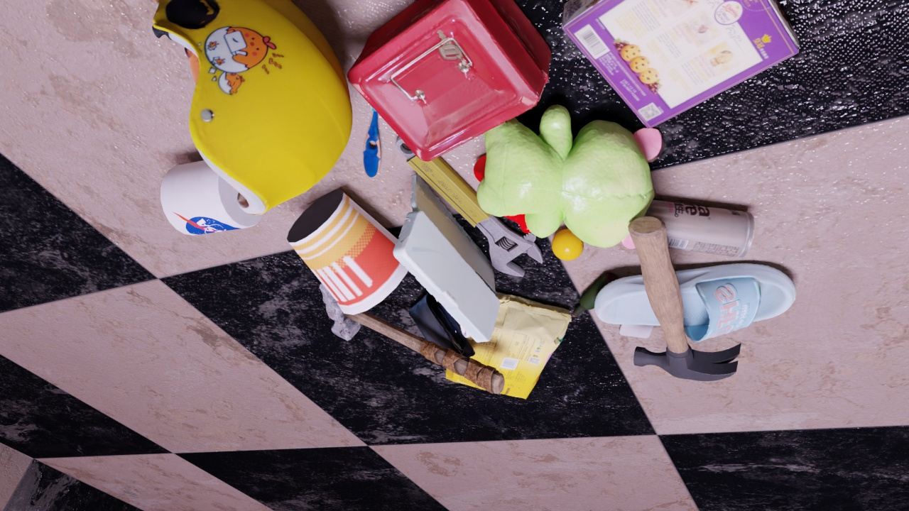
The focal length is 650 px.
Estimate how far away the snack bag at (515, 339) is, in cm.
101.8
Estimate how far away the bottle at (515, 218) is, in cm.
77.4
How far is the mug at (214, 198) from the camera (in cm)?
83.6
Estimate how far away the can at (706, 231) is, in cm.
75.0
